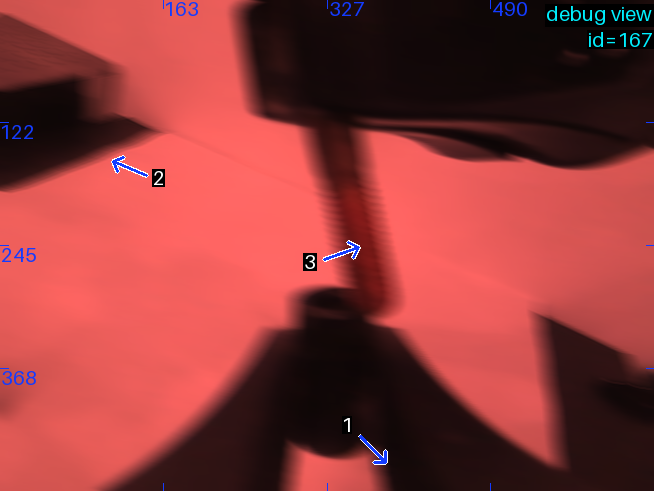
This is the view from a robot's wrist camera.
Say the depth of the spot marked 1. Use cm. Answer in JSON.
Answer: {"estimate_cm": 9.9}
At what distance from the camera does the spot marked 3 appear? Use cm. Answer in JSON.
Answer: {"estimate_cm": 10.3}
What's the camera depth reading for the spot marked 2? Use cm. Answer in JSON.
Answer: {"estimate_cm": 60.3}
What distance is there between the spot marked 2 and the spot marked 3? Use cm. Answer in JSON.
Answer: {"estimate_cm": 57.0}
